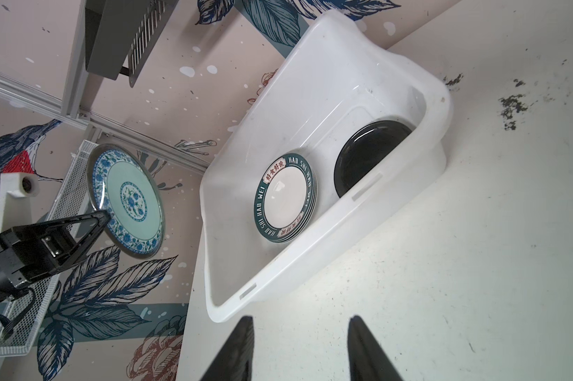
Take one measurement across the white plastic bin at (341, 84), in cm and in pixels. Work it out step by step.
Physical size: about 40.9 cm
Edge pixels: (216, 321), (405, 58)
Size in pixels = sqrt((405 - 216)^2 + (321 - 58)^2) = 324 px
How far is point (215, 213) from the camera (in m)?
0.504
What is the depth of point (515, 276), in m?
0.253
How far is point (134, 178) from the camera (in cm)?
32.2
